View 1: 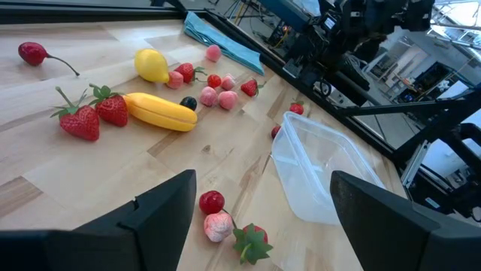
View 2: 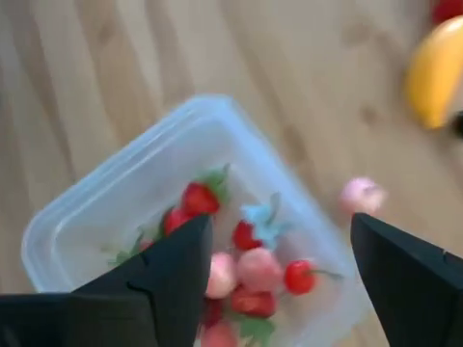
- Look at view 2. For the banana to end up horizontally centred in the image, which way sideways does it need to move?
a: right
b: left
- b
